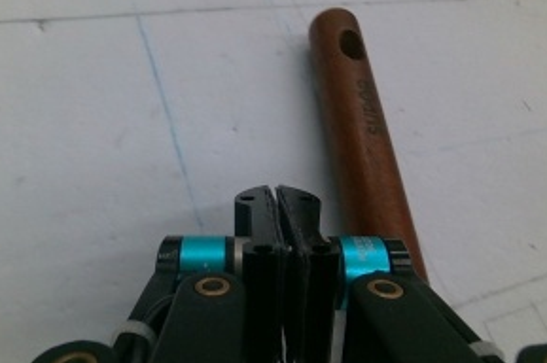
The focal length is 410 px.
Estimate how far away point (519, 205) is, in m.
0.144
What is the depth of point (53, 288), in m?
0.103
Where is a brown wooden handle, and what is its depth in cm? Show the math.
Position in the image: (358, 140)
Edges: (331, 156), (389, 140)
Apparent size = sqrt((389 - 331)^2 + (156 - 140)^2) = 60 px
True size: about 1.8 cm
Distance from the camera = focal length * true size / apparent size = 410 * 1.8 / 60 = 12.3 cm
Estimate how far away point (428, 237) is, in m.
0.130
